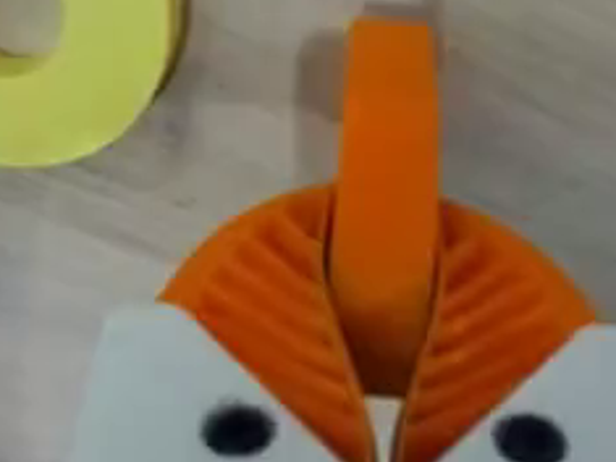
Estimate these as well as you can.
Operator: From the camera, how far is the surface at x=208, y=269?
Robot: Approximately 17.4 centimetres.
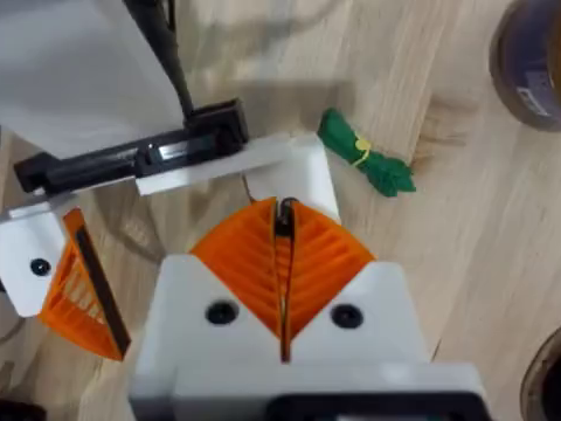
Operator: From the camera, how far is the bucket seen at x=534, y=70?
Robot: Approximately 32.5 centimetres.
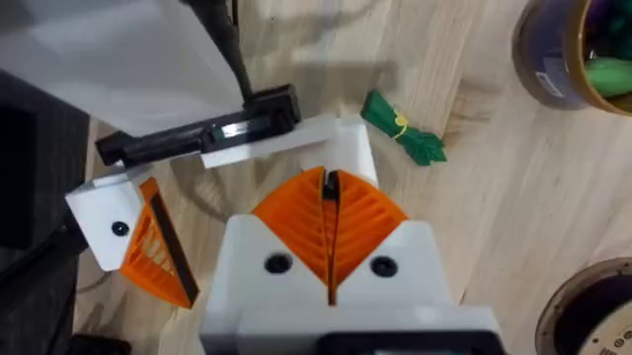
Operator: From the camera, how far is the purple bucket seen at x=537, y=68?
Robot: Approximately 33.7 centimetres.
